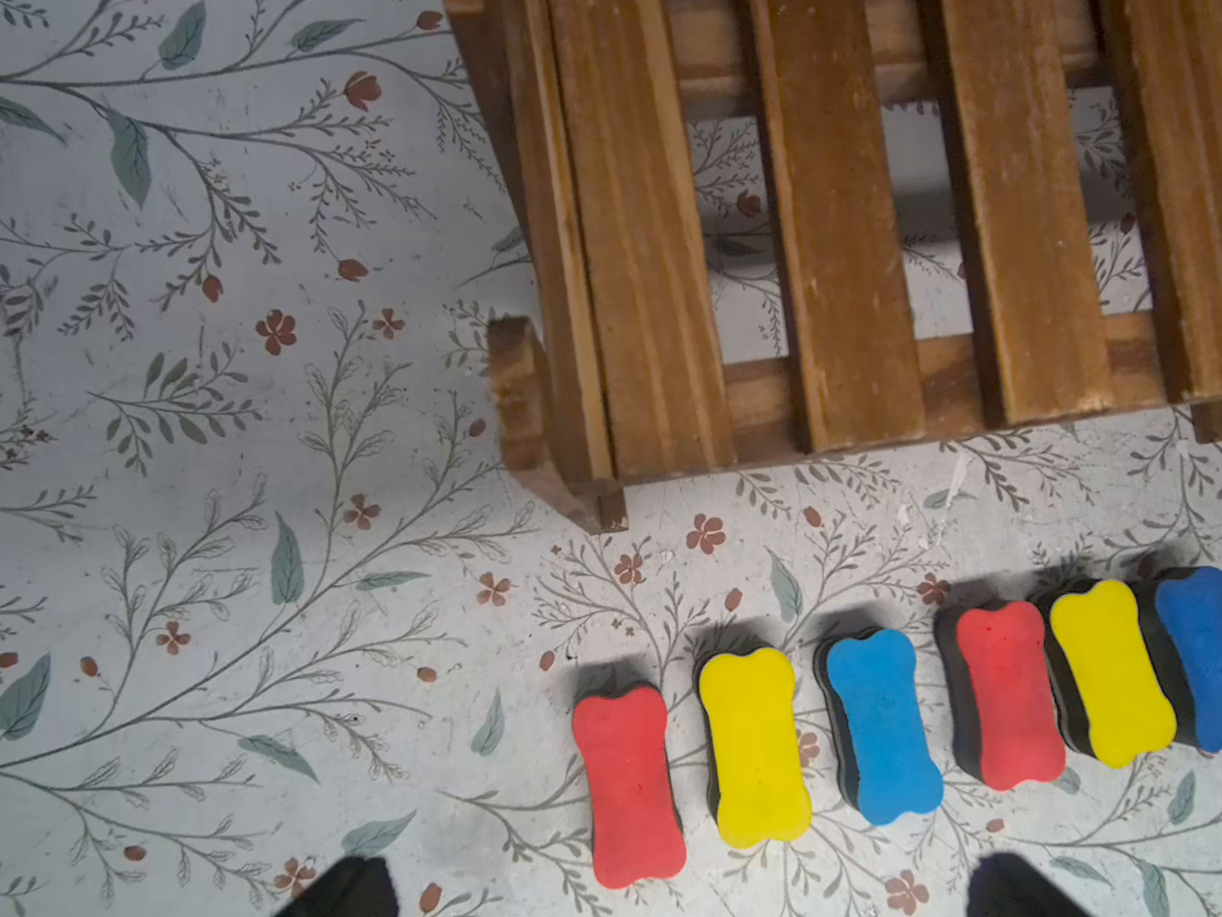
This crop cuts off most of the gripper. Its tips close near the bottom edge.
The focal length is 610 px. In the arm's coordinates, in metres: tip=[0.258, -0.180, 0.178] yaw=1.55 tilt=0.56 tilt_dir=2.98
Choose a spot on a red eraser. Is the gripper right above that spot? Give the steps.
Red eraser: pixel (619, 727)
Spot straight below the gripper: (639, 711)
Error right in the image: about -0.008 m
Error up in the image: about -0.005 m
Image right, in the arm's axes = (cos(yaw), sin(yaw)) = (cos(1.55), sin(1.55)) = (0.021, 1.000)
Image up, in the arm's axes = (-sin(yaw), cos(yaw)) = (-1.000, 0.021)
Move = error right * image right + error up * image up = -0.008 * (0.021, 1.000) + (-0.005) * (-1.000, 0.021) = (0.005, -0.008) m
Goal = tip + move = (0.258, -0.180) + (0.005, -0.008) = (0.263, -0.188) m
Distance to move = sqrt(0.005^2 + (-0.008)^2) = 0.009 m
Lined up (within 0.02 m)? 0.009 < 0.02, so yes
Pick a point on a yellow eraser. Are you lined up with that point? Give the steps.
Yellow eraser: pixel (759, 796)
Spot straight below the gripper: (639, 711)
Error right in the image: about 0.047 m
Error up in the image: about -0.031 m
Image right, in the arm's axes = (cos(yaw), sin(yaw)) = (cos(1.55), sin(1.55)) = (0.021, 1.000)
Image up, in the arm's axes = (-sin(yaw), cos(yaw)) = (-1.000, 0.021)
Move = error right * image right + error up * image up = 0.047 * (0.021, 1.000) + (-0.031) * (-1.000, 0.021) = (0.032, 0.046) m
Goal = tip + move = (0.258, -0.180) + (0.032, 0.046) = (0.290, -0.134) m
Distance to move = sqrt(0.032^2 + 0.046^2) = 0.056 m
Lined up (within 0.02 m)? 0.056 >= 0.02, so no
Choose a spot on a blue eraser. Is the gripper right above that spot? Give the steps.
Blue eraser: pixel (893, 780)
Spot straight below the gripper: (639, 711)
Error right in the image: about 0.101 m
Error up in the image: about -0.027 m
Image right, in the arm's axes = (cos(yaw), sin(yaw)) = (cos(1.55), sin(1.55)) = (0.021, 1.000)
Image up, in the arm's axes = (-sin(yaw), cos(yaw)) = (-1.000, 0.021)
Move = error right * image right + error up * image up = 0.101 * (0.021, 1.000) + (-0.027) * (-1.000, 0.021) = (0.029, 0.100) m
Goal = tip + move = (0.258, -0.180) + (0.029, 0.100) = (0.287, -0.080) m
Distance to move = sqrt(0.029^2 + 0.100^2) = 0.104 m
Lined up (within 0.02 m)? 0.104 >= 0.02, so no
